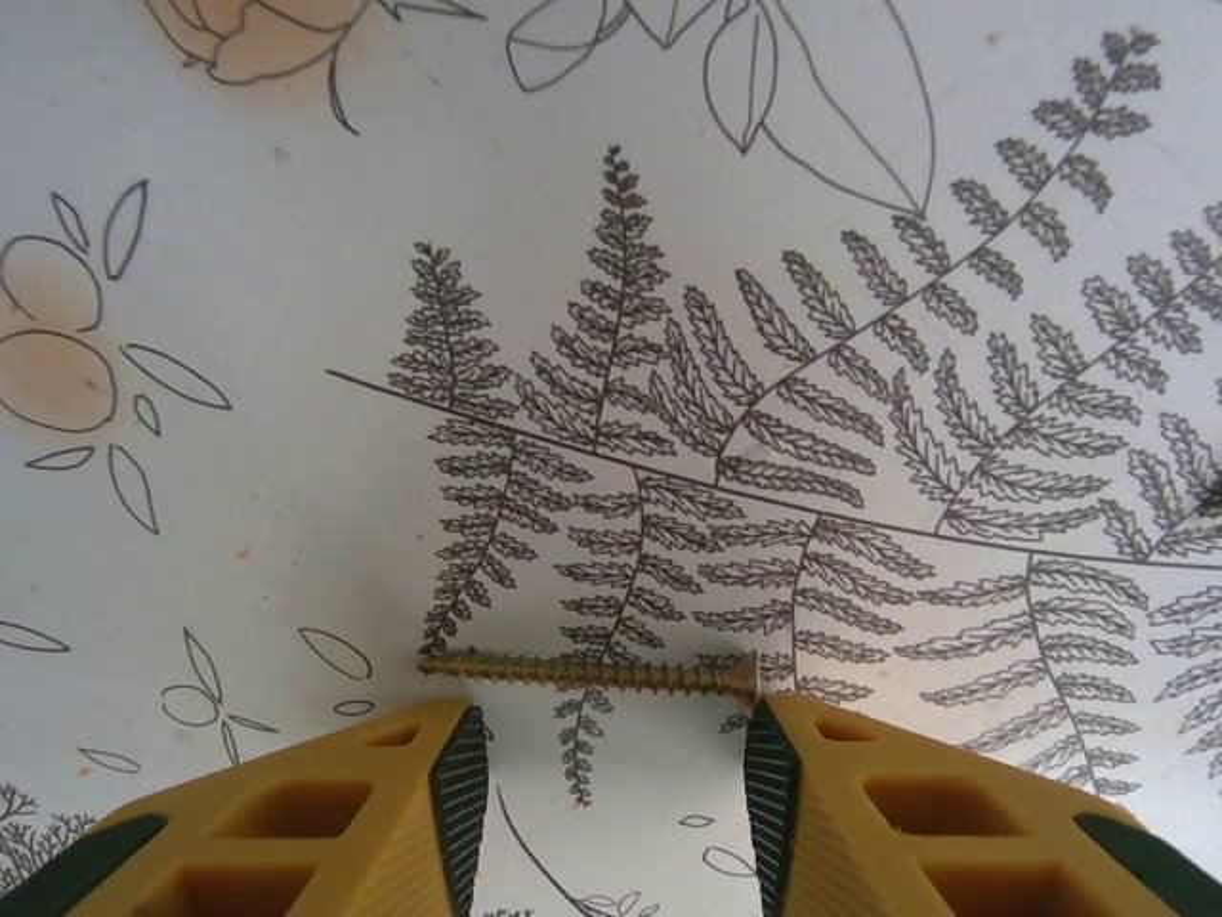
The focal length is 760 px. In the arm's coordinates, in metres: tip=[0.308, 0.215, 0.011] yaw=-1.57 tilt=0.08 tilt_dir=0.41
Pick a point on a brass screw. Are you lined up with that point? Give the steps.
Brass screw: pixel (562, 669)
Spot straight below the gripper: (617, 731)
Gap right in the picture ≈ -0.006 m
Gap up in the picture ≈ 0.010 m
Picture right, in the arm's axes = (cos(yaw), sin(yaw)) = (cos(-1.57), sin(-1.57)) = (0.001, -1.000)
Picture up, in the arm's axes = (-sin(yaw), cos(yaw)) = (1.000, 0.001)
Move = gap right · picture right + gap up · picture up = -0.006 · (0.001, -1.000) + 0.010 · (1.000, 0.001) = (0.010, 0.006) m
Goal = tip + move = (0.308, 0.215) + (0.010, 0.006) = (0.318, 0.221) m
Distance to move = √(0.010² + 0.006²) = 0.012 m
Lined up (within 0.02 m)? 0.012 < 0.02, so yes
